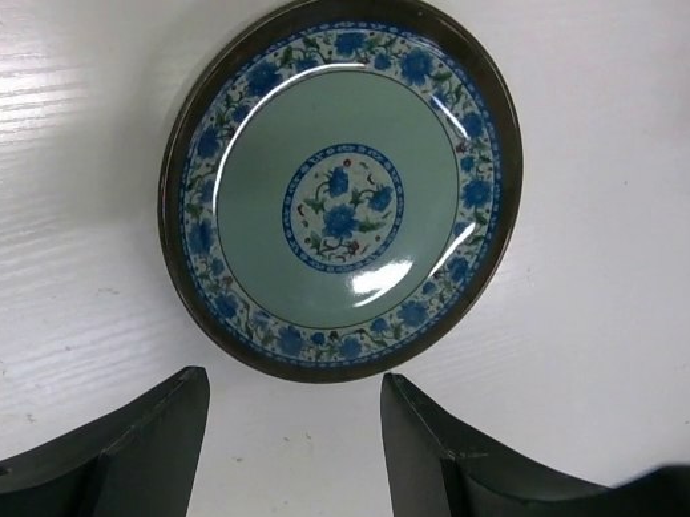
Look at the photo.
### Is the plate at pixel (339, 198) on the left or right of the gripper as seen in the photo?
Right

